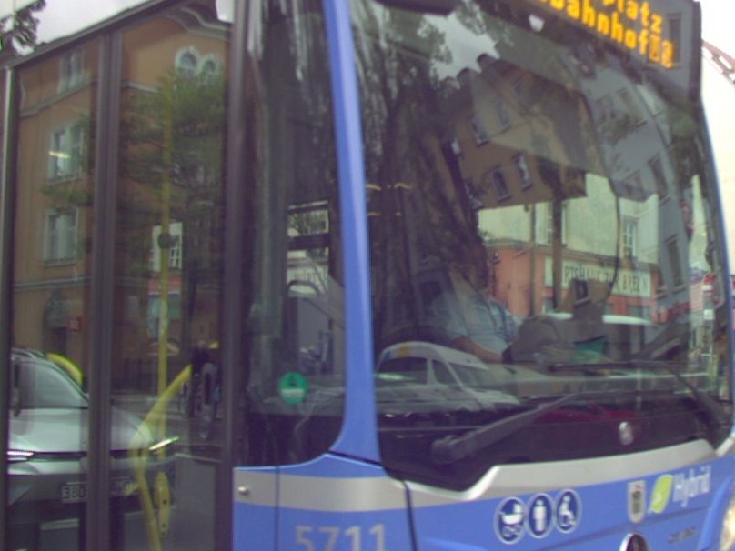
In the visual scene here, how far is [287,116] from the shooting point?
2.45 m

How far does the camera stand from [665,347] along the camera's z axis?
3997 millimetres

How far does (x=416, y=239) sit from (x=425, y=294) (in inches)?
11.3

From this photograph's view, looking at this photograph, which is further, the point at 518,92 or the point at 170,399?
the point at 170,399

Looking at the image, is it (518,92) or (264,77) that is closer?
(264,77)

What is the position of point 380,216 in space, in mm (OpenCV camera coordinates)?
(78, -316, 5142)

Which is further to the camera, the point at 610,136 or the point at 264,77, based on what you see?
the point at 610,136

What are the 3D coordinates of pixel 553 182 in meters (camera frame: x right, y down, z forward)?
(0.79, -0.39, 3.85)

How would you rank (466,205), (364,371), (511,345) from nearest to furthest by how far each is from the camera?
1. (364,371)
2. (511,345)
3. (466,205)

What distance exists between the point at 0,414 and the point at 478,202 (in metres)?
2.49

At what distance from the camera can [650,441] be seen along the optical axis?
3.67m

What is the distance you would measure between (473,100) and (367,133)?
1.44 metres

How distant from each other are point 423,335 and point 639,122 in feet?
4.64

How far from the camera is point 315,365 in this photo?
2.46 meters

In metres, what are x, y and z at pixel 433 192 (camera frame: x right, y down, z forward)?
(0.38, -0.45, 5.10)

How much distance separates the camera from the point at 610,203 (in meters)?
4.21

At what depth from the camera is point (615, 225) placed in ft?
14.1

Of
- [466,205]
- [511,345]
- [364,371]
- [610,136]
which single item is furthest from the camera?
[466,205]

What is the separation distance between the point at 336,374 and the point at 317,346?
0.09 meters

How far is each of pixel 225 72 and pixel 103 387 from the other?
1334mm

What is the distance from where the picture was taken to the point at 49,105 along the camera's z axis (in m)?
3.13

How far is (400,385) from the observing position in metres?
2.75

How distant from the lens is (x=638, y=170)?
401 centimetres
